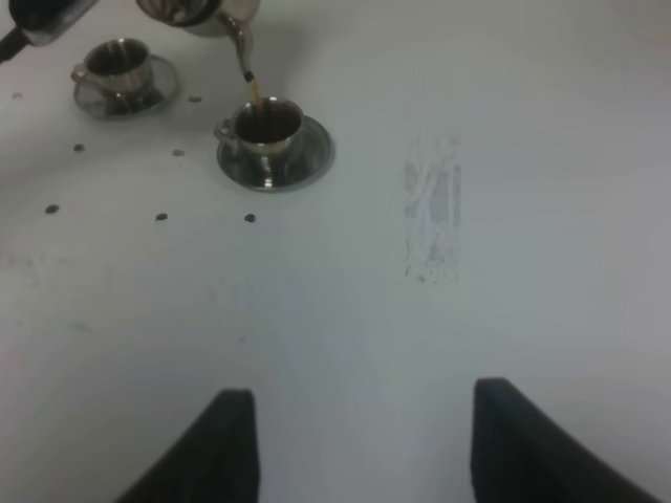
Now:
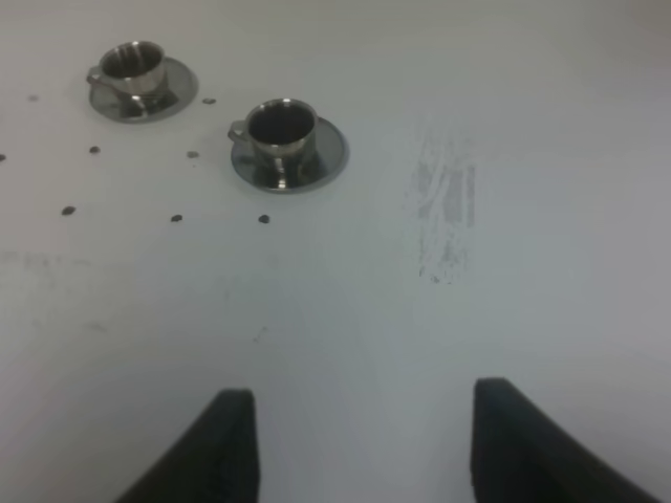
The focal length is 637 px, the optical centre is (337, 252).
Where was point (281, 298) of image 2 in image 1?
[267, 297]
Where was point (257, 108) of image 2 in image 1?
[243, 107]
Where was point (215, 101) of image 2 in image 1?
[201, 99]
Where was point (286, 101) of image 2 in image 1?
[273, 99]
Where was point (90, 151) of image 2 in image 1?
[74, 149]
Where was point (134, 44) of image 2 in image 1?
[120, 41]
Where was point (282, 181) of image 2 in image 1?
[268, 180]
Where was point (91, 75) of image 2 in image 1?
[76, 73]
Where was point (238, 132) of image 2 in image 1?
[224, 131]
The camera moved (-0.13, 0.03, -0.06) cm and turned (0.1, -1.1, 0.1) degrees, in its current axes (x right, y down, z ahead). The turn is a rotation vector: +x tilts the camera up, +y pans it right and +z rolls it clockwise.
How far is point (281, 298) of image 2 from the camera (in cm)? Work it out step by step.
Match in image 1: (267, 297)
Lens distortion: small
Corrected for the turn = (267, 297) rotated by (-0.1, 1.1, -0.1) degrees = (279, 298)
Disparity in x = 279 − 281 = -2 px, too small to triangulate
Estimated depth ≈ 44.2 cm
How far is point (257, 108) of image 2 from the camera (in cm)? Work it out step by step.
Match in image 1: (243, 107)
Lens distortion: small
Corrected for the turn = (243, 107) rotated by (-0.1, 1.1, -0.1) degrees = (255, 109)
Disparity in x = 255 − 257 = -2 px, too small to triangulate
Estimated depth ≈ 51.6 cm
